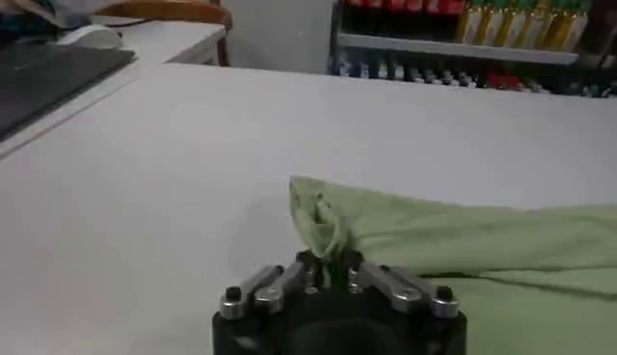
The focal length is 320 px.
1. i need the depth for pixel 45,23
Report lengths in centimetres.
~69.8 cm
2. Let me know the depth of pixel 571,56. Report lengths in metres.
~1.168 m
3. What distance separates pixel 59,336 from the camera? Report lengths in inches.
~6.9 in
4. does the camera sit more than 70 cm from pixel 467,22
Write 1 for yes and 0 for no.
1
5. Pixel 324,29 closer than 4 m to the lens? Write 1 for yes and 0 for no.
1
